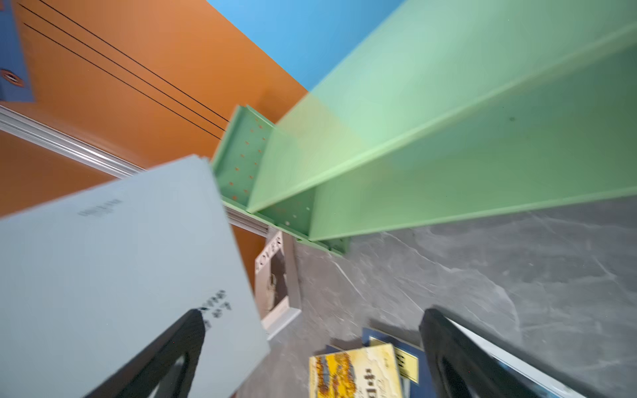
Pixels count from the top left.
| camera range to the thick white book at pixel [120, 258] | 19.1 centimeters. |
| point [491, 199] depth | 24.6 centimeters. |
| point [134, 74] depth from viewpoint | 49.3 centimeters. |
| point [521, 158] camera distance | 24.0 centimeters. |
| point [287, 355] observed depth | 57.1 centimeters. |
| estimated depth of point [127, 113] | 58.0 centimeters. |
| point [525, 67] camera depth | 12.5 centimeters. |
